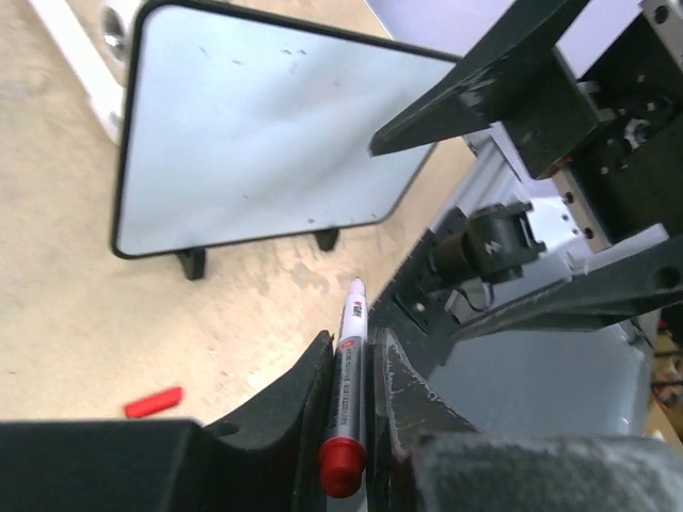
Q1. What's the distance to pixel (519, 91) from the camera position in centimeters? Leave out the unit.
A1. 21.2

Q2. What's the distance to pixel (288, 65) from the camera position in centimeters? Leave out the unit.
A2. 31.1

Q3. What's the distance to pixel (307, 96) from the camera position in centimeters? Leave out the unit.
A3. 34.0

